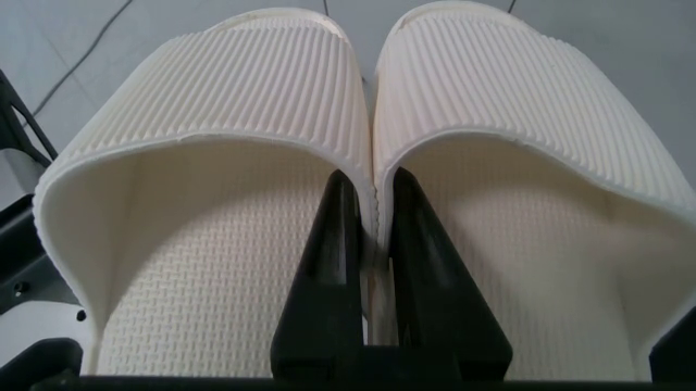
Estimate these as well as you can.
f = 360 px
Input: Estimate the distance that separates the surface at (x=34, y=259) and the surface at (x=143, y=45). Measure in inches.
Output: roughly 24.0 inches
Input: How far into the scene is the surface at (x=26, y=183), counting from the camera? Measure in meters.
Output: roughly 0.300 meters
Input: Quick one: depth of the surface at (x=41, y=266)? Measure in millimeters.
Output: roughly 296 millimeters
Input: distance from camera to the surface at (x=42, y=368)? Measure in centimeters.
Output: roughly 27.2 centimeters
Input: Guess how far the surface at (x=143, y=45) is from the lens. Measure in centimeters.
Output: roughly 75.1 centimeters
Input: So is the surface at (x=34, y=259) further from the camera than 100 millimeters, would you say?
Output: yes
